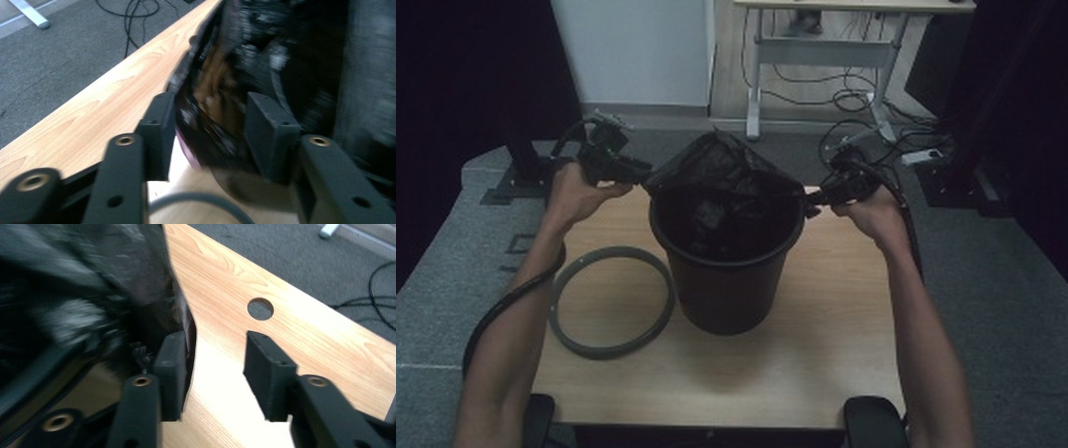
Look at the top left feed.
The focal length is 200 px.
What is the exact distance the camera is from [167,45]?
0.470 metres

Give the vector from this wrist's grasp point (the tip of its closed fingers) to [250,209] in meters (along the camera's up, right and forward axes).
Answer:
(-0.162, 0.081, 0.218)

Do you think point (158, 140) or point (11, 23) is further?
point (11, 23)

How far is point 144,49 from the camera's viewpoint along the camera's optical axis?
0.456 meters

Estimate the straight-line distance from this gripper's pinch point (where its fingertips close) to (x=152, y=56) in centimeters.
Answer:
37.8

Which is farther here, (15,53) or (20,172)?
(15,53)

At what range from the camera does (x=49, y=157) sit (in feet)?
1.087

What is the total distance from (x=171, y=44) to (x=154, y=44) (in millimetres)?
39

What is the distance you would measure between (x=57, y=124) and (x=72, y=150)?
2.36 inches

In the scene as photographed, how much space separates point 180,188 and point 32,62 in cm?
128.1

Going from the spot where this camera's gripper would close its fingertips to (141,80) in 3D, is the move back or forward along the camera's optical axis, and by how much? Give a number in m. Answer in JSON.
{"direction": "forward", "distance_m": 0.312}

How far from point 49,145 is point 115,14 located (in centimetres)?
131.2

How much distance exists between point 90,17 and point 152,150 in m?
1.592

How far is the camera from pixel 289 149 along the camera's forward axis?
0.251 ft

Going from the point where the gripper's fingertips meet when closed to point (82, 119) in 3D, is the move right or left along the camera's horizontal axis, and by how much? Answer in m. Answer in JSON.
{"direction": "left", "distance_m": 0.214}

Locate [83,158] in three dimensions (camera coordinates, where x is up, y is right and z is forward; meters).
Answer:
(-0.077, -0.191, 0.337)

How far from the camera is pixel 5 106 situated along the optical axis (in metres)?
1.005

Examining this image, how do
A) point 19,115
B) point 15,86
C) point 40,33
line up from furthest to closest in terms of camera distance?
1. point 40,33
2. point 15,86
3. point 19,115

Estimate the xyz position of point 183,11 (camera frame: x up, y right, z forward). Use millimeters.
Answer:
(741, -106, 1490)

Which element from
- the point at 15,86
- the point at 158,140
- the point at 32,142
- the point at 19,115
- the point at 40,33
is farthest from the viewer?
the point at 40,33

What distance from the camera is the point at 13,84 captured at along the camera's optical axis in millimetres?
1066

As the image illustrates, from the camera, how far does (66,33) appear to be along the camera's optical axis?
4.135 ft

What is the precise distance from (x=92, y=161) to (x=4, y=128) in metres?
0.967

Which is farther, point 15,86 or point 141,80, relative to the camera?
point 15,86

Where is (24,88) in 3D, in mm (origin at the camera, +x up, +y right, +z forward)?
(126, -914, 1061)

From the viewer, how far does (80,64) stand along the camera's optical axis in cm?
116.9

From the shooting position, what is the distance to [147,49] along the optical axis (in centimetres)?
45.7
